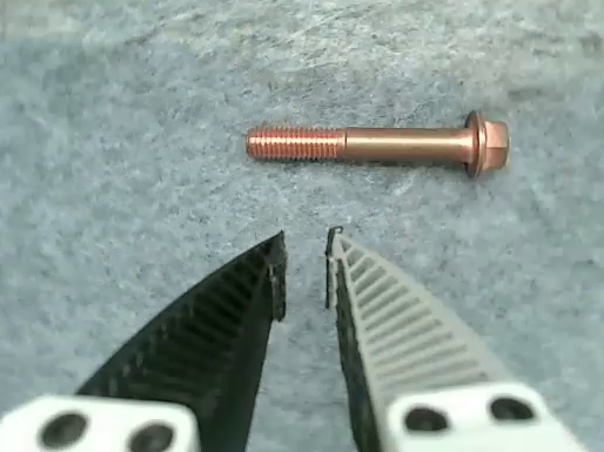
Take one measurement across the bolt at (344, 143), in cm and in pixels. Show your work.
Physical size ~ 7.6 cm
Endpoints: (246, 143), (508, 143)
Size in pixels = 508 - 246 = 262 px
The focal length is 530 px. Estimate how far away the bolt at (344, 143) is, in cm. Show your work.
Distance from the camera = focal length * physical size / size in pixels = 530 * 7.6 / 262 = 15.4 cm
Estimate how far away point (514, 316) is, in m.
0.178
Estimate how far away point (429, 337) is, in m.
0.089
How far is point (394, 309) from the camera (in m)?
0.097
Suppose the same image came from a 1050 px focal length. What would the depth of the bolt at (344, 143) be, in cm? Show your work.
Distance from the camera = focal length * physical size / size in pixels = 1050 * 7.6 / 262 = 30.5 cm
